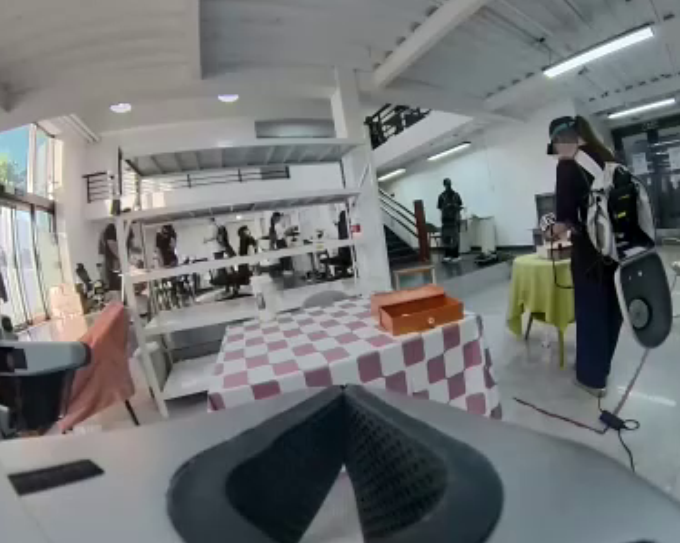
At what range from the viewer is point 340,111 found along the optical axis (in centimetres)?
264.8

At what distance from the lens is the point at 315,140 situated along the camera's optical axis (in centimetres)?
207.6

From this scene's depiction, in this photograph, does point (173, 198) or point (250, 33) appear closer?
point (250, 33)

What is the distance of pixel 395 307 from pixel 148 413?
2182mm

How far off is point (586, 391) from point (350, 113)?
3.094 meters

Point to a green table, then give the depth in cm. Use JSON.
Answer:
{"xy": [546, 289], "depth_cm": 151.4}

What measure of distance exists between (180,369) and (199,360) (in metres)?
0.209

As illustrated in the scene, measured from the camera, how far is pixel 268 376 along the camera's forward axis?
2.146ft

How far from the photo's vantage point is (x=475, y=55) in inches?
94.89

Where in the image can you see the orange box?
[415,311]

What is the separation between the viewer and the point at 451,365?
79.9 cm

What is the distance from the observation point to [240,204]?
200.0cm

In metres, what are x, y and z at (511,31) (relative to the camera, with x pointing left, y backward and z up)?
(-1.746, -1.916, 2.416)

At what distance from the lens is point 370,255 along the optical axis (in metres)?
2.692

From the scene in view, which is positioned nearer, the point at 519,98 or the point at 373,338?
the point at 373,338

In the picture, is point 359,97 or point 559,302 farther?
point 359,97

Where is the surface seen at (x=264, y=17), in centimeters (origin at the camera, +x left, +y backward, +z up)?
(62.6, -166.6, 204.0)

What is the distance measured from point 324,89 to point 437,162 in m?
3.605

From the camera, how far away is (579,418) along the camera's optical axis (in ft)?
3.526
